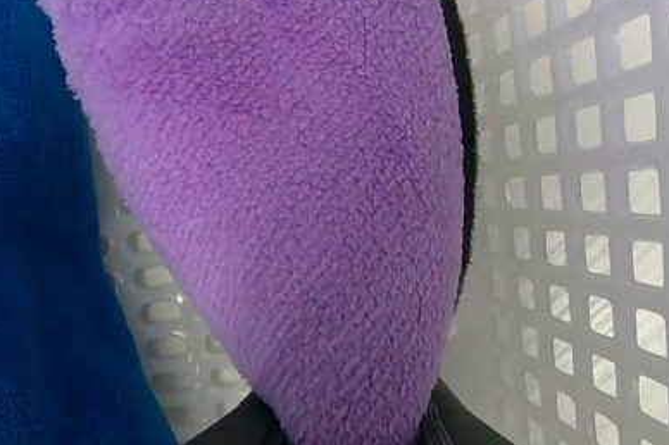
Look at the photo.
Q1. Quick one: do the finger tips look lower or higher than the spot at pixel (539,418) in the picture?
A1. Higher.

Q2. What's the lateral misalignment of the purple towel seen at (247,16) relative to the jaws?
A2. Left 0.013m.

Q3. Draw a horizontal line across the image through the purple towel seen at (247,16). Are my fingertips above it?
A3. No.

